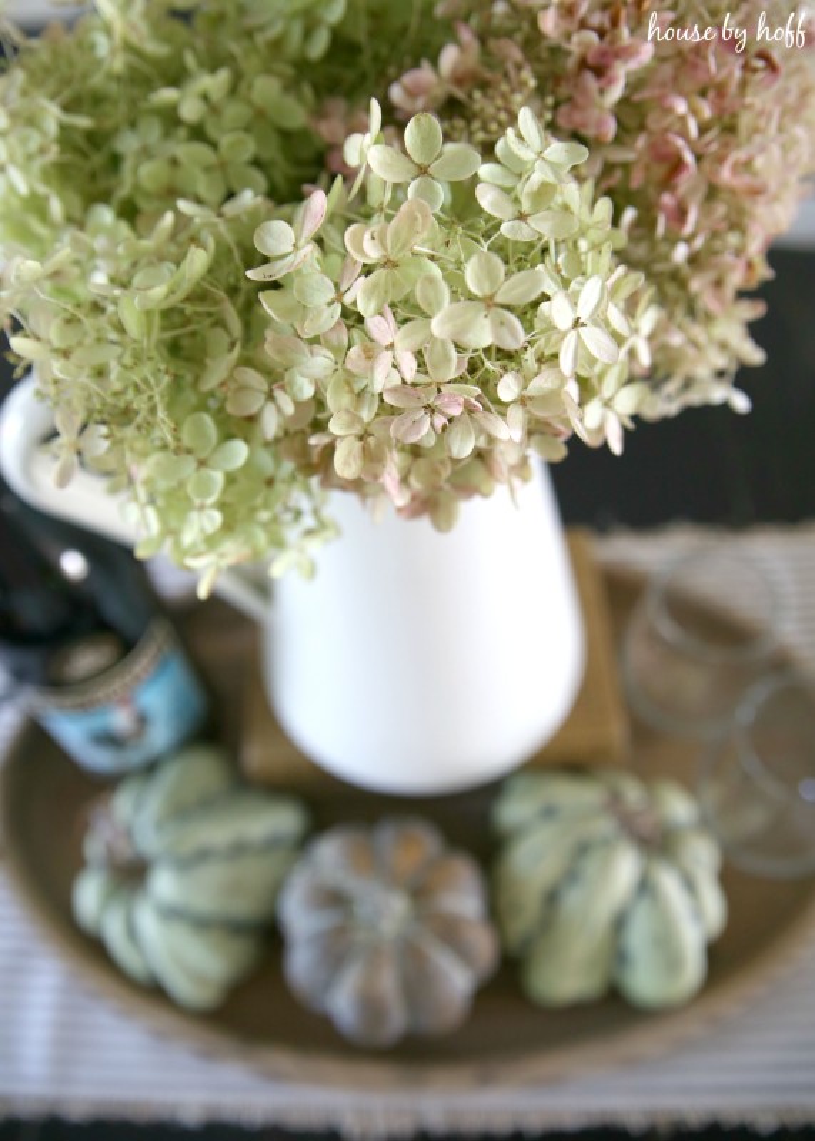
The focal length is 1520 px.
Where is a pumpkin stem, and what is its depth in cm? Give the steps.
Position in the image: (113, 840)
Edge pixels: (93, 802), (136, 880)
Apparent span = sqrt((136 - 93)^2 + (880 - 802)^2) = 89 px
Real span: about 3.6 cm
Distance = focal length * real span / apparent span = 1520 * 3.6 / 89 = 61.5 cm
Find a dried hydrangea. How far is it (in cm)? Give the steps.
Position in the image: (448, 317)
Edge pixels: (260, 431), (608, 208)
Apparent span = sqrt((608 - 260)^2 + (431 - 208)^2) = 413 px
Real span: about 10.5 cm
Distance = focal length * real span / apparent span = 1520 * 10.5 / 413 = 38.6 cm
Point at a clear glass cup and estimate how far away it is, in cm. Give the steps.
Position in the image: (700, 641)
Edge pixels: (658, 729), (740, 554)
Apparent span = sqrt((740 - 658)^2 + (729 - 554)^2) = 193 px
Real span: about 8.2 cm
Distance = focal length * real span / apparent span = 1520 * 8.2 / 193 = 64.6 cm
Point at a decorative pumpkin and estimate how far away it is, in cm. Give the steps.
Position in the image: (187, 873)
Edge pixels: (159, 984), (219, 750)
Apparent span = sqrt((219 - 159)^2 + (984 - 750)^2) = 242 px
Real span: about 9.4 cm
Distance = focal length * real span / apparent span = 1520 * 9.4 / 242 = 59.0 cm
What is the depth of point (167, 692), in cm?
60.1
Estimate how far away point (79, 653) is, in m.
0.570
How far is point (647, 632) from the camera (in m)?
0.645
